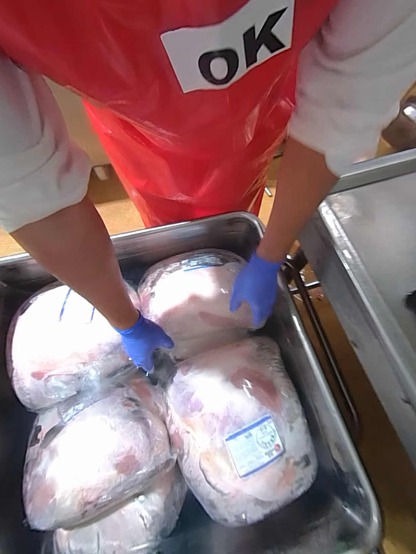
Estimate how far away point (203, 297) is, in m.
0.597
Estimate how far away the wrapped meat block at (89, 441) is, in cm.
53.9
